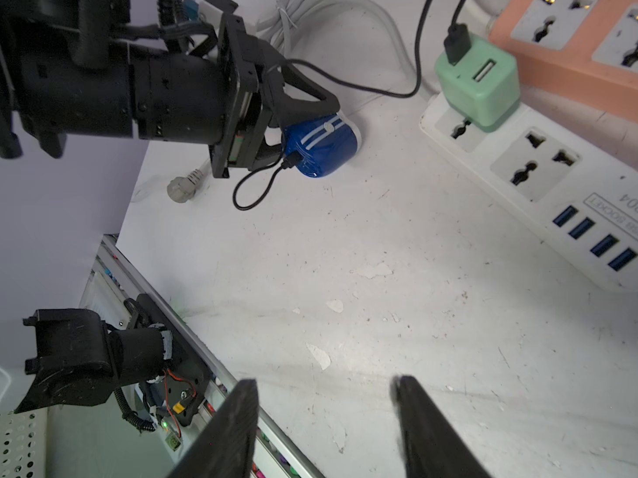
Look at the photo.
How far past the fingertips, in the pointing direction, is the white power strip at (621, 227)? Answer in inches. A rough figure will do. around 3 in
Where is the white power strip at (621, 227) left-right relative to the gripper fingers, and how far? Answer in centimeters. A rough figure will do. 16 cm to the right
